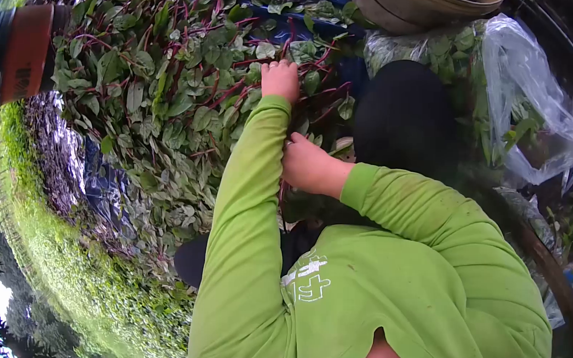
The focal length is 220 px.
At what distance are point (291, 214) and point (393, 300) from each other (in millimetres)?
355

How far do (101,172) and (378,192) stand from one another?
130.8 centimetres

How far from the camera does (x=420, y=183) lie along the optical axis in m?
0.27

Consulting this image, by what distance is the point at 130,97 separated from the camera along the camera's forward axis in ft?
1.53

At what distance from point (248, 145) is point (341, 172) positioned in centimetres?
14.7

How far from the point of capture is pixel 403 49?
36.1 cm

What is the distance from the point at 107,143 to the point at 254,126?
0.60m

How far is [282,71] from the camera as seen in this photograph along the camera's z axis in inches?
17.41

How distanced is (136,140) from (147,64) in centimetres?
28.9

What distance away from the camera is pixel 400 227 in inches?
11.02

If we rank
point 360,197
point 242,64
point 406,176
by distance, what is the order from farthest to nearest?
point 242,64
point 360,197
point 406,176

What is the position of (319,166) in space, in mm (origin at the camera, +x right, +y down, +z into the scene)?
(53, -20, 352)

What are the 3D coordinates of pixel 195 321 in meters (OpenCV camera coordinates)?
(-0.094, 0.147, 0.181)

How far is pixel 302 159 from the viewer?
0.37m

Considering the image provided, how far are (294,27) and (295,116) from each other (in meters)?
0.26

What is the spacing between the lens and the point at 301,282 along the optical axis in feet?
0.81

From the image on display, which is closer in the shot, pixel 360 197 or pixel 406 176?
pixel 406 176

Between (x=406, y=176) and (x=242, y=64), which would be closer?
(x=406, y=176)

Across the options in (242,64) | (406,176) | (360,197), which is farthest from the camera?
(242,64)

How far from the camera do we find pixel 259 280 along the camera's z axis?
22.4 centimetres

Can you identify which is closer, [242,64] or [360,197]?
[360,197]

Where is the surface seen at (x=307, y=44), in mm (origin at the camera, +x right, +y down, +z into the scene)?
(55, -354, 506)

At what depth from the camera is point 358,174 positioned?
31.4cm
